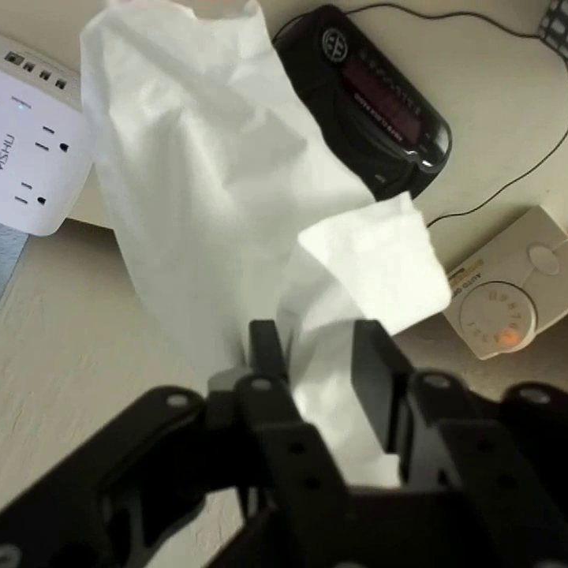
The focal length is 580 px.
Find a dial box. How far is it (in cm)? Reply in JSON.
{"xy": [502, 308], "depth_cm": 41.4}
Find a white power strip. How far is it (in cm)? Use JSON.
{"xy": [1, 130], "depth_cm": 33.7}
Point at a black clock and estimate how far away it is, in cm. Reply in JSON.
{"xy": [376, 118], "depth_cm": 34.5}
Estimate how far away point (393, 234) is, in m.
0.178
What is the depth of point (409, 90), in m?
0.352
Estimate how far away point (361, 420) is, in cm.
16.7
